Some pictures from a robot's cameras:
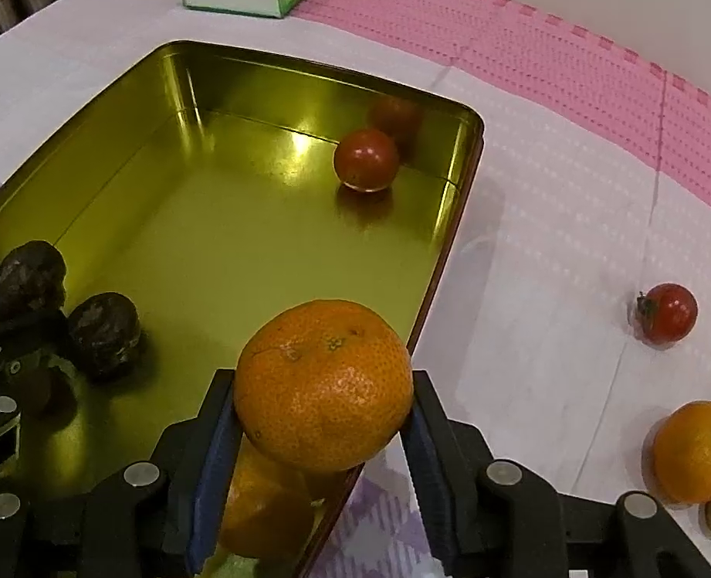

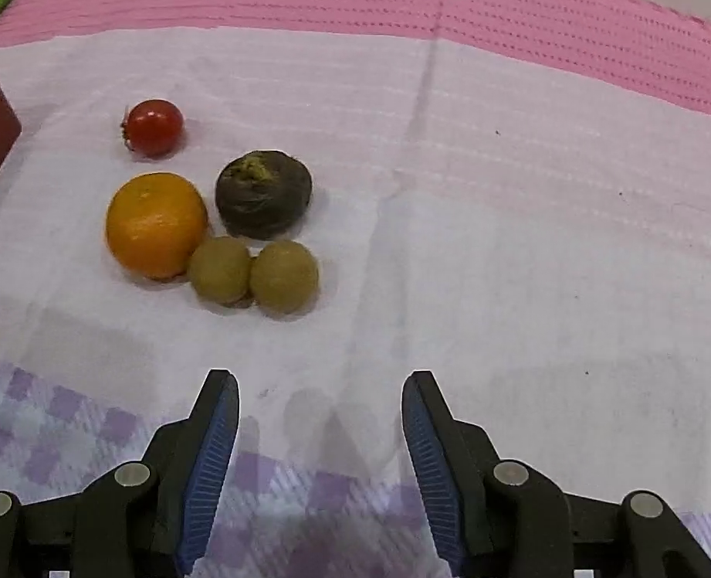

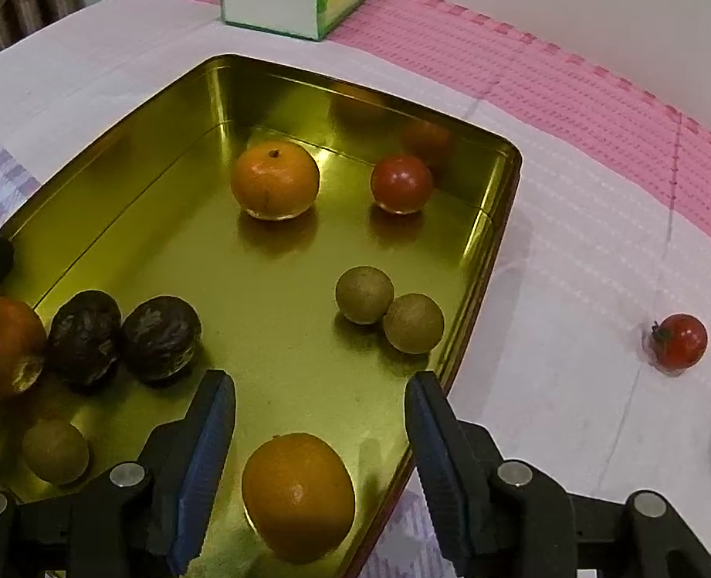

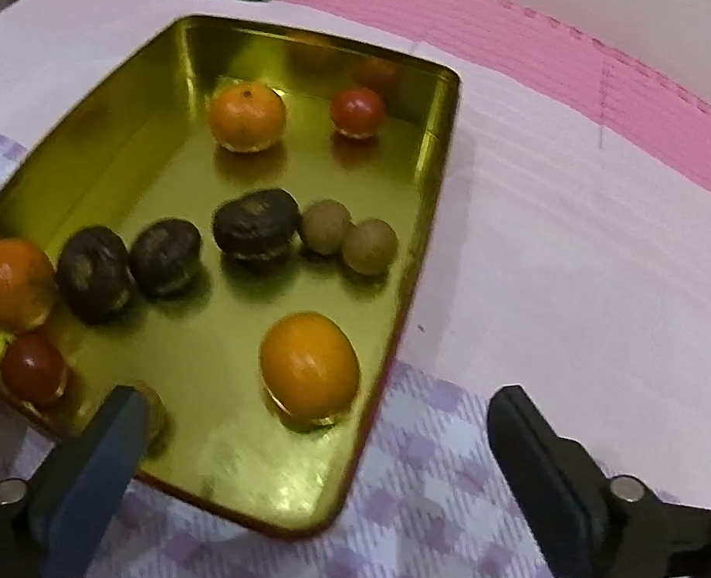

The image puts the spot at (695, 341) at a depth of 22 centimeters.
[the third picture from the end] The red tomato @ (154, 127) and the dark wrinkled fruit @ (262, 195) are 8 centimeters apart.
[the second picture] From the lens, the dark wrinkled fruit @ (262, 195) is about 17 centimeters away.
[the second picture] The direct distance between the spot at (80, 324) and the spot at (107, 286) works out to 2 centimeters.
